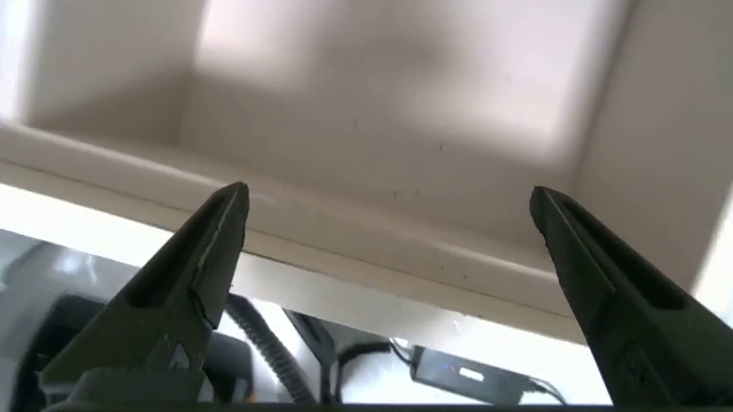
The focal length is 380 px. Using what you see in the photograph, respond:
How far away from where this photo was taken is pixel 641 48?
0.248 meters

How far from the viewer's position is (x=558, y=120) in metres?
0.286

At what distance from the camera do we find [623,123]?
0.817ft

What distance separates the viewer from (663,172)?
20.2 cm

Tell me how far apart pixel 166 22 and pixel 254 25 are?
2.43 inches

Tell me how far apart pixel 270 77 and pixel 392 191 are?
0.130m

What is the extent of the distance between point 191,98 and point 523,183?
27.0 centimetres

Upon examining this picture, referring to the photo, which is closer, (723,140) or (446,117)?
(723,140)

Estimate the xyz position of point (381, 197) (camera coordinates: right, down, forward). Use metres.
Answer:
(0.014, -0.006, 0.296)

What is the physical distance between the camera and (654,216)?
200mm

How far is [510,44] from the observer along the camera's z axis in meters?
0.275

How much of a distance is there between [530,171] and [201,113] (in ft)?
0.865

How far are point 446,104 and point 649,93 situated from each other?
5.01 inches

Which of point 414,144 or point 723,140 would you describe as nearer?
point 723,140

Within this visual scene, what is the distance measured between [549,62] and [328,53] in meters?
0.167

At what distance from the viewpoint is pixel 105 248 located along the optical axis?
0.488 feet

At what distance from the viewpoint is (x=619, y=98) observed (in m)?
0.260

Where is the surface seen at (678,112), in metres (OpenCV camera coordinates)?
(0.171, -0.050, 0.202)

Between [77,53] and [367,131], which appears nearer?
[77,53]

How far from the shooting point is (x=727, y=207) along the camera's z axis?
0.523ft

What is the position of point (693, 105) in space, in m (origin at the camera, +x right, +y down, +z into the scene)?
(0.172, -0.052, 0.193)
